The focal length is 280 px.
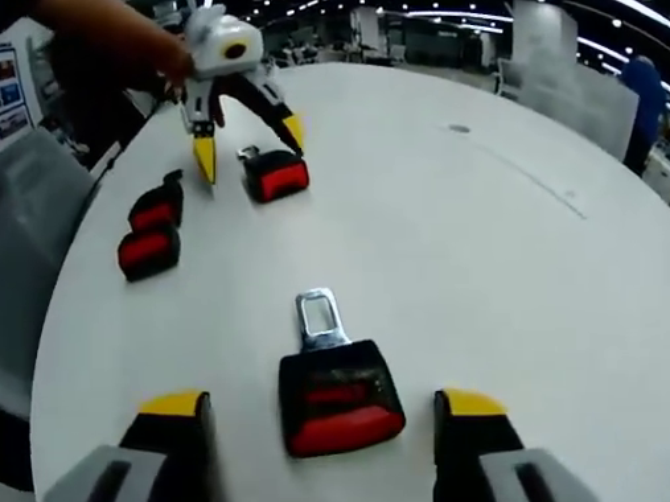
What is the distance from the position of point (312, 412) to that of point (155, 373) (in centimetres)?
10.3

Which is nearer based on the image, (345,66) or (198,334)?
(198,334)

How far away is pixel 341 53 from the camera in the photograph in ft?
15.37

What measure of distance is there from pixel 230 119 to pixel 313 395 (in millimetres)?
585

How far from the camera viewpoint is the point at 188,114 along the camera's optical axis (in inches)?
9.27

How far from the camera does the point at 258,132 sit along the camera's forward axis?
1.359 ft

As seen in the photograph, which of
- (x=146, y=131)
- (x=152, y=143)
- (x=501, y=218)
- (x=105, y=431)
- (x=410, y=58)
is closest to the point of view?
(x=105, y=431)

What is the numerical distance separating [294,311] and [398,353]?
65 mm

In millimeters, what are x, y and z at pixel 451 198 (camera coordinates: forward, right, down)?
(241, 109, -50)

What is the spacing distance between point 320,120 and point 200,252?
33.2cm

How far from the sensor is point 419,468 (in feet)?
0.30

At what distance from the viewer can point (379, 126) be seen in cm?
39.9

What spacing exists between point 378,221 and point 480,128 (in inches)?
14.10

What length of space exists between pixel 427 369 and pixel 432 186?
18.5 cm

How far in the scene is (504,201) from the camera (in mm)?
239

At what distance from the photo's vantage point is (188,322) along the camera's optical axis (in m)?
0.15

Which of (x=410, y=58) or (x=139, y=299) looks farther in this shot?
(x=410, y=58)

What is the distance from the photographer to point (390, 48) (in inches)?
180.75

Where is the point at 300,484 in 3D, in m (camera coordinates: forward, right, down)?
(0.088, -0.012, 0.100)

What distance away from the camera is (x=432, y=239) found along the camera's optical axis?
0.20m

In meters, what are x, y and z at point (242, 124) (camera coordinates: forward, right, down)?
(0.470, -0.169, -0.243)

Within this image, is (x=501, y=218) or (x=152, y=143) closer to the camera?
(x=501, y=218)

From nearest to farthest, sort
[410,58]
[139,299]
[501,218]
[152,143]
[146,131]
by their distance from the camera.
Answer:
[139,299] → [501,218] → [152,143] → [146,131] → [410,58]
